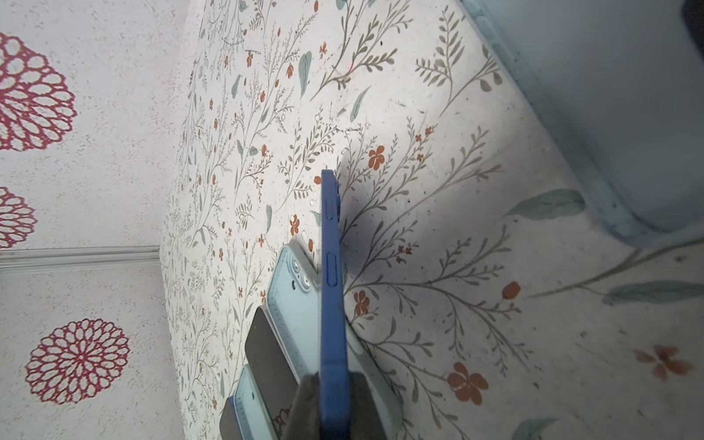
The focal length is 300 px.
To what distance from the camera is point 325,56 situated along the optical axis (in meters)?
0.23

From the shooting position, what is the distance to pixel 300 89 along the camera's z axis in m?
0.25

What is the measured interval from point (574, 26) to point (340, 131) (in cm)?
13.3

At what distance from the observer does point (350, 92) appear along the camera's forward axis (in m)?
0.21

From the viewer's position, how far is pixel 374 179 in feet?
0.62

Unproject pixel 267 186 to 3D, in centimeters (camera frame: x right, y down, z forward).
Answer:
(-8.8, -3.2, 29.8)

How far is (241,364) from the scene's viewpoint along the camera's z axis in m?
0.35

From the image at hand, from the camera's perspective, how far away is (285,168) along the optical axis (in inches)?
10.67

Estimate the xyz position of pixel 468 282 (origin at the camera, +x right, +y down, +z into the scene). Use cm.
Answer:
(5.4, 2.8, 14.2)

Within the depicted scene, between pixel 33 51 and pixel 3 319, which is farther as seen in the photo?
pixel 3 319

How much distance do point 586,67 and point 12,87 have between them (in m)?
0.74

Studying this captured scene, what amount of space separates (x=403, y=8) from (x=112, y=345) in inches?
32.93

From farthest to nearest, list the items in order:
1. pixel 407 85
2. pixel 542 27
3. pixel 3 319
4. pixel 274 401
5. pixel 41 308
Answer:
1. pixel 41 308
2. pixel 3 319
3. pixel 274 401
4. pixel 407 85
5. pixel 542 27

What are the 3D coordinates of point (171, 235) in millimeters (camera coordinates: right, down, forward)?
(-408, 32, 644)

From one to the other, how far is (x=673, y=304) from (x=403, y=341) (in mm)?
108

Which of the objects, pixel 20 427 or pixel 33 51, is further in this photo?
pixel 20 427

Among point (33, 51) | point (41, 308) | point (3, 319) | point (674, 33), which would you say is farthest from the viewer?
point (41, 308)

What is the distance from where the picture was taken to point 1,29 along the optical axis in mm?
403

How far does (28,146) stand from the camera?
1.684 feet

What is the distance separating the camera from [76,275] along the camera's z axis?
693 mm

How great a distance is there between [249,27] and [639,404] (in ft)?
1.33

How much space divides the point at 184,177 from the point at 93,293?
0.41 meters

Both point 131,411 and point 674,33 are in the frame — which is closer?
point 674,33
